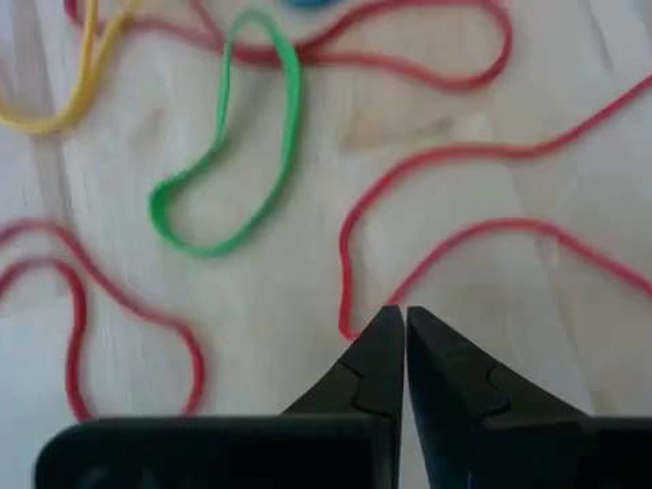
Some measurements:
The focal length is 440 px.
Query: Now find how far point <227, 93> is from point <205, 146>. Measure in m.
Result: Approximately 0.018 m.
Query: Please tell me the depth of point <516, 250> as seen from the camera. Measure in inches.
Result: Approximately 4.4 in.
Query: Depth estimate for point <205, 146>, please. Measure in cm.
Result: Approximately 13.8 cm.
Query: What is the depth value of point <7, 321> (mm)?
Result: Approximately 148 mm.
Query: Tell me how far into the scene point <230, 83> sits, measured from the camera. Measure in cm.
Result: Approximately 13.9 cm.
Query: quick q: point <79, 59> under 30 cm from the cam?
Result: Yes.
